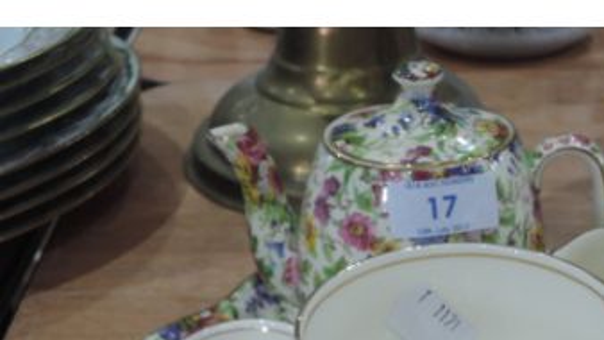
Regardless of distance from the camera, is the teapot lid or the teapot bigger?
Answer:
The teapot, in real size.
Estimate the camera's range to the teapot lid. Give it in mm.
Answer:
Close to 540 mm.
